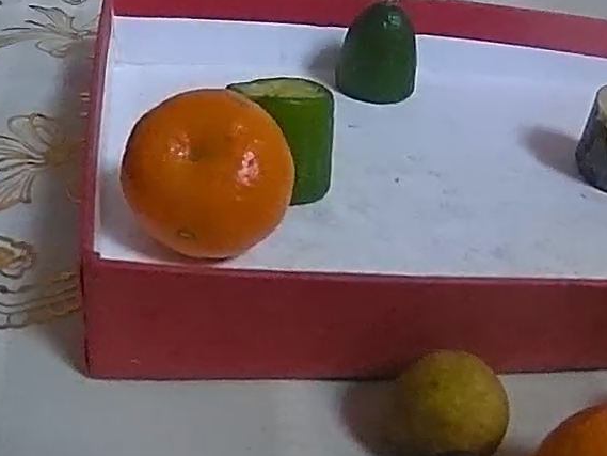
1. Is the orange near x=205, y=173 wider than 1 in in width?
Yep.
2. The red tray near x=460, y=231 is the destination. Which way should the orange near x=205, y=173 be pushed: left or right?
right
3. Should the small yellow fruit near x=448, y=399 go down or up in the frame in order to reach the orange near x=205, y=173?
up
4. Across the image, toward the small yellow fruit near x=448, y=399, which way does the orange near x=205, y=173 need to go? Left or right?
right
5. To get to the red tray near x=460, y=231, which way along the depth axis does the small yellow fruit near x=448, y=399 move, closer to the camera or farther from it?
farther
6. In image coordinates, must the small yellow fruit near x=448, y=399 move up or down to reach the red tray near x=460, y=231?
up
